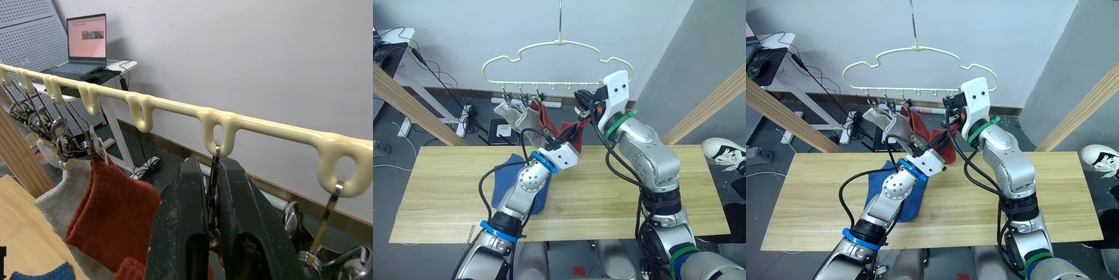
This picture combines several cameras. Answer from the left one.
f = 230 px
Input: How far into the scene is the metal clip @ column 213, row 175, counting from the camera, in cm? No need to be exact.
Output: 9 cm
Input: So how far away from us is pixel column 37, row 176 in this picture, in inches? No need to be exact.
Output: 18 in
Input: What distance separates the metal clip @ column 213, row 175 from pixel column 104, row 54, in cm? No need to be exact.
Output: 120 cm
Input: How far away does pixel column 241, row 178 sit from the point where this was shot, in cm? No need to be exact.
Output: 8 cm
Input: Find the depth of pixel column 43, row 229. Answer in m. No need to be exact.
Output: 0.37 m
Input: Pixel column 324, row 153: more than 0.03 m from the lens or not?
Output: yes
